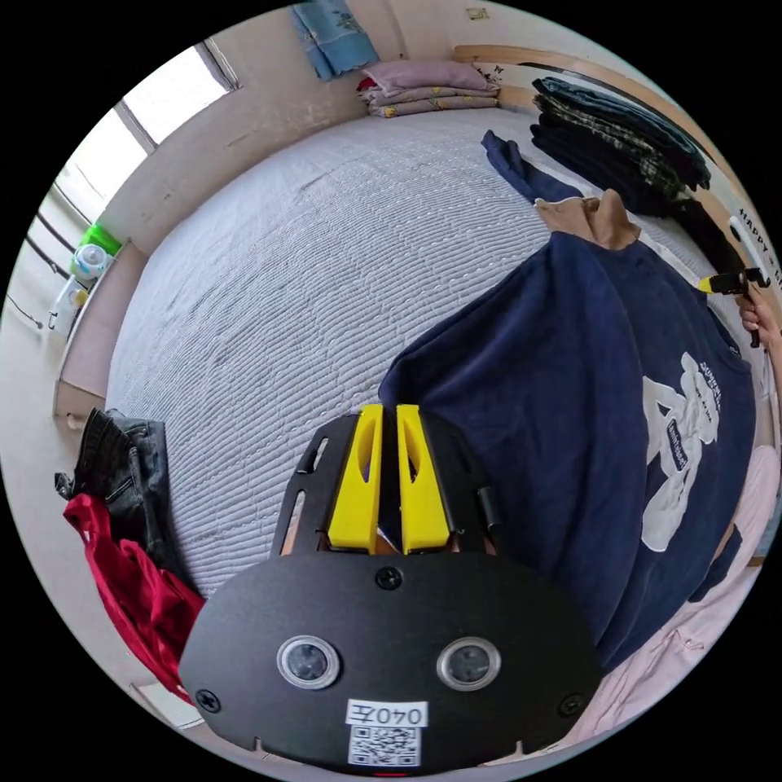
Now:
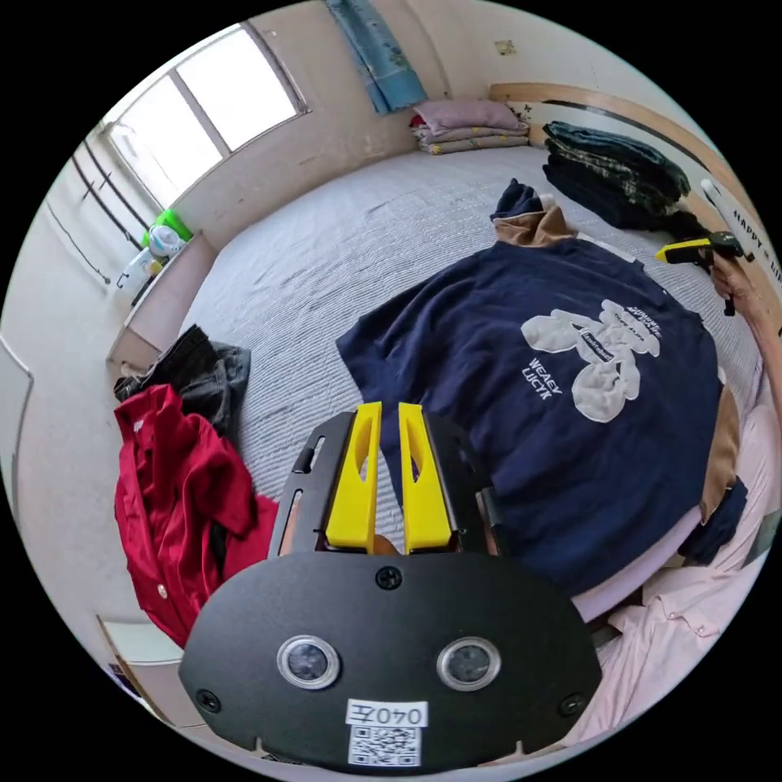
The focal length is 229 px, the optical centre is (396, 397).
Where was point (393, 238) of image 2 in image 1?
[328, 226]
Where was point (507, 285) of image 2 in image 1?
[523, 319]
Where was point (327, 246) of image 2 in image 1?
[243, 247]
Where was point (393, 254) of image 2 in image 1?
[328, 255]
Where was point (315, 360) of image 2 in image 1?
[231, 463]
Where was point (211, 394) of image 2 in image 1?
[133, 508]
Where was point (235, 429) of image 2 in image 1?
[175, 540]
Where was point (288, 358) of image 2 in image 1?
[201, 451]
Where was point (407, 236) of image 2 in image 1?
[350, 222]
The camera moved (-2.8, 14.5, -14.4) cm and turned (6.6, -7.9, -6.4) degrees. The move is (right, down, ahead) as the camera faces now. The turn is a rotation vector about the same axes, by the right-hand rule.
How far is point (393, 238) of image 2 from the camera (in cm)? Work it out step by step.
Match in image 1: (328, 226)
Lens distortion: too large to triangulate
Depth by eye ≈ 49.6 cm
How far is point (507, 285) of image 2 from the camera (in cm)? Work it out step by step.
Match in image 1: (523, 319)
Lens distortion: too large to triangulate
Depth by eye ≈ 32.3 cm
